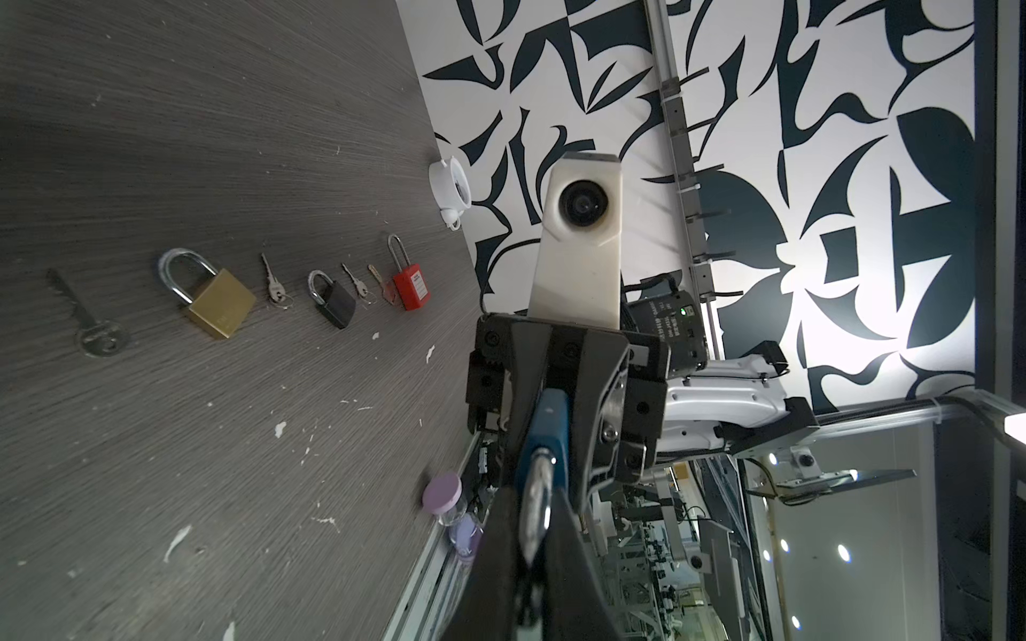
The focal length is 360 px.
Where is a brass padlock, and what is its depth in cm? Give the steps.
Pixel: (219, 308)
Endpoints: (185, 309), (217, 270)
Apparent size = sqrt((217 - 185)^2 + (309 - 270)^2) = 50 px
Real size: about 3.2 cm
Distance = focal length * real size / apparent size = 360 * 3.2 / 50 = 23.0 cm
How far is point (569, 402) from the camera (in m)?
0.14
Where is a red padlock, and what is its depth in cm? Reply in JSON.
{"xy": [414, 295], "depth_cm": 44.0}
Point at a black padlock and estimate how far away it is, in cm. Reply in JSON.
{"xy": [336, 303], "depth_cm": 32.0}
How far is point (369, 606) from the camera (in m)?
0.29
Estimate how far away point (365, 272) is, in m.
0.39
